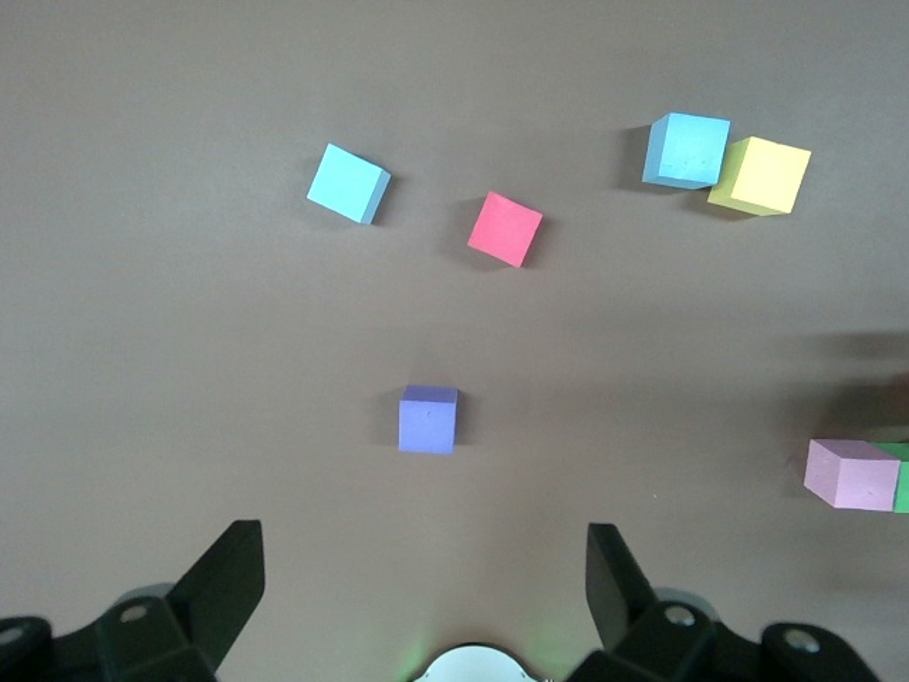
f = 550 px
Annotating this image, I draw a line starting at the pink block at <506, 226> and ending at the gripper. Does it head right or left?
Left.
With y measured downward from the top of the image, whose center has the higher y number, the pink block at <506, 226> or the purple cube at <428, 411>?
The purple cube.
